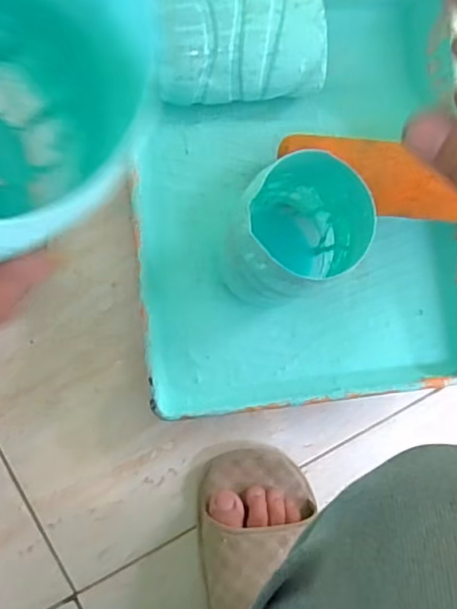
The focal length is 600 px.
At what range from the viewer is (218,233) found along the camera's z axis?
1.676 feet

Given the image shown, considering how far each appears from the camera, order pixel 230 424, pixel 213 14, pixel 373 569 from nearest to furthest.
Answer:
pixel 373 569 < pixel 213 14 < pixel 230 424

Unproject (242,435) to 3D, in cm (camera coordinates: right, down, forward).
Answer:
(1.3, 11.5, 51.7)

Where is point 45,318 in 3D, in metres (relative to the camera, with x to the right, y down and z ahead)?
(-0.152, 0.013, 0.502)

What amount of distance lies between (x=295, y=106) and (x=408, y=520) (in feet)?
1.45

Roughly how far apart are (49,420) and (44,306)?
0.313 feet

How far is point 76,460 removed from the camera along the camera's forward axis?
19.66 inches

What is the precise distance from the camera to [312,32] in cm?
47.8

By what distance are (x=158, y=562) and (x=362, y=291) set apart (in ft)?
0.96

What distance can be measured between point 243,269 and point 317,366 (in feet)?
0.35

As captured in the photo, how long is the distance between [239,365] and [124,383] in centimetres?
10.2

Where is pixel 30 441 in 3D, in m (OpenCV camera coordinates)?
(-0.165, 0.115, 0.495)

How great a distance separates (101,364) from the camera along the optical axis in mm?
513

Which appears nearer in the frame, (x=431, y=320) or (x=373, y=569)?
(x=373, y=569)

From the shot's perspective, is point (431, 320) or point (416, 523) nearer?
point (416, 523)

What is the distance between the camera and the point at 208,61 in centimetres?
47.3

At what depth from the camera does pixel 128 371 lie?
519 millimetres

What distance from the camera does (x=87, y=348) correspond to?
511mm

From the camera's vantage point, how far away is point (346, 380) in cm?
51.4

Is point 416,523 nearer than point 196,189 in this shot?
Yes

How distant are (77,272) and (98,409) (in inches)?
4.62

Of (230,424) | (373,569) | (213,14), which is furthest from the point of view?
(230,424)

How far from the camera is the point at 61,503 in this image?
19.38 inches
